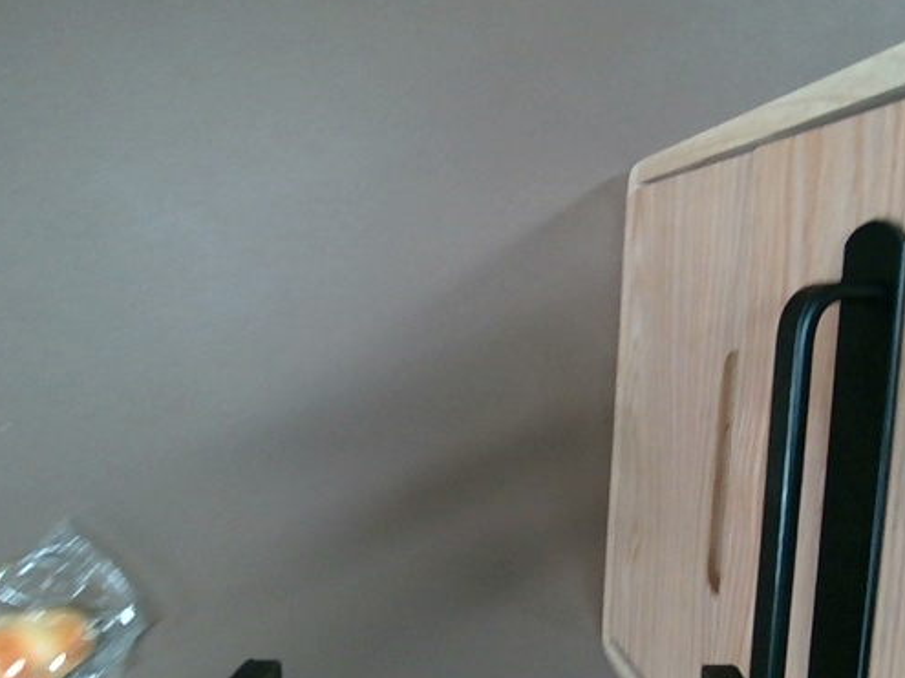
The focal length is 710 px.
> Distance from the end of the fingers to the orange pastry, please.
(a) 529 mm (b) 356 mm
b
